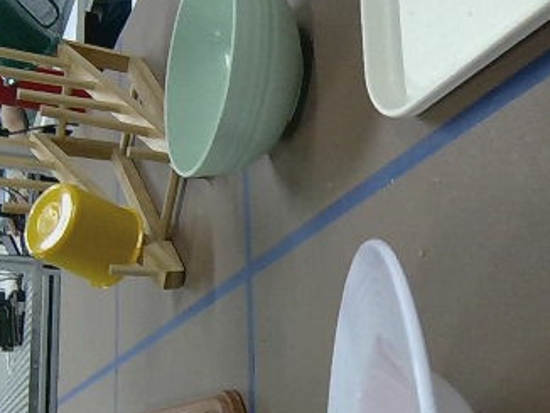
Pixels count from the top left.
### How far is the spot at pixel (115, 221) from where the picture was taken, in cm? A rough figure will do. Say it as you would aloud.
sixty-nine centimetres

### Tell me the depth offset from the spot at pixel (375, 162) to the spot at pixel (97, 270). [cm] A rough figure will do. Say it as you would aloud.
thirty centimetres

### How far away does the spot at pixel (181, 356) sit from the point where this was shot, in cm? A rough figure will do. Say it as you would aloud.
sixty-six centimetres

### How much is the distance from the spot at pixel (97, 270) to the spot at pixel (142, 36), in cm? A rough figure will do. Say it as you would aloud.
thirty-two centimetres

### Tell me how far into the scene the spot at pixel (64, 154) sits, measured from the camera. [cm] A rough figure will do. Say it as you would aloud.
ninety-one centimetres

### Report the depth value at the spot at pixel (142, 36). [cm] A rough figure will do. Say it as you would aloud.
eighty-nine centimetres

### Please report the distance between the lens and the spot at pixel (240, 108). [cm] A rough figure will do. Say it as you would aloud.
forty-four centimetres

